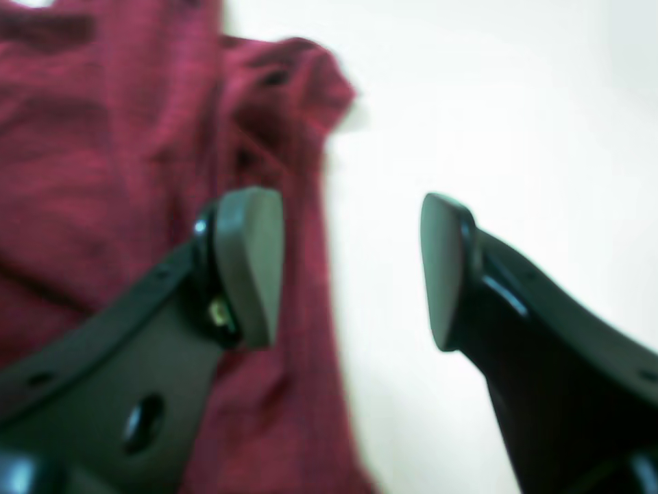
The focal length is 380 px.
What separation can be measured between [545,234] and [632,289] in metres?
0.055

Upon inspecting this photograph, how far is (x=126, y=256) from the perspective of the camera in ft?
0.531

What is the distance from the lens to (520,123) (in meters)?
0.201

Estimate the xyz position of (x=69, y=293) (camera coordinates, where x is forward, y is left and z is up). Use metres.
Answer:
(0.158, 0.105, -0.019)

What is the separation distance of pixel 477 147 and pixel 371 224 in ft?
0.238

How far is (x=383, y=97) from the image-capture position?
0.650 ft

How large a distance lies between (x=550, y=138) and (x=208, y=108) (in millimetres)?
181

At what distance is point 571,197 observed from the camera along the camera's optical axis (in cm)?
19.6

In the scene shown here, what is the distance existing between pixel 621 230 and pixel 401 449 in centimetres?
16.3

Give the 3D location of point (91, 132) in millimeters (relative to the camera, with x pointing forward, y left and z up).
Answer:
(183, 111, 54)

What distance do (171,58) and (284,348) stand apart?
0.154 m

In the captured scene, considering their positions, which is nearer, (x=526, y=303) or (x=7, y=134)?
(x=526, y=303)

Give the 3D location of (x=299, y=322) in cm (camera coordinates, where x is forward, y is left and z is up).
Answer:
(17.4, 1.3, -3.4)

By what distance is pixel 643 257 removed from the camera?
192mm

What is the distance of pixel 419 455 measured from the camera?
0.169 meters

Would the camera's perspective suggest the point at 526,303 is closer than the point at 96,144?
Yes

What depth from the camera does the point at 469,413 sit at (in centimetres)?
17.4

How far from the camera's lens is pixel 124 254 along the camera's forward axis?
0.162 m

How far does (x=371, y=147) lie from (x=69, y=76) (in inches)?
5.85

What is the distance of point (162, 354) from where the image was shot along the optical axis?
0.239 feet

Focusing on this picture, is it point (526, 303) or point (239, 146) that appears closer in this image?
point (526, 303)
